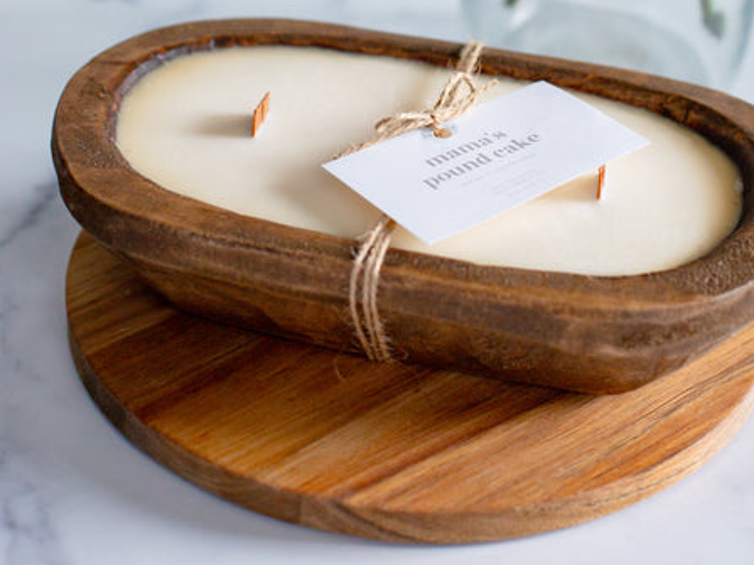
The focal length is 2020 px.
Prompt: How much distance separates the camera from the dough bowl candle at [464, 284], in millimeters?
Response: About 651 mm from the camera.

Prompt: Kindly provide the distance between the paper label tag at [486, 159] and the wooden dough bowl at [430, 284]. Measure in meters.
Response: Somewhere around 0.084 m.

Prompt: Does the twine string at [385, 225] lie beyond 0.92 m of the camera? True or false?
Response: False.

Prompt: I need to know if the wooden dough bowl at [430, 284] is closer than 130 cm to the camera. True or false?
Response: True.

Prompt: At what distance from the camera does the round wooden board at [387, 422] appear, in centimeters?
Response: It's about 69.1 cm away.

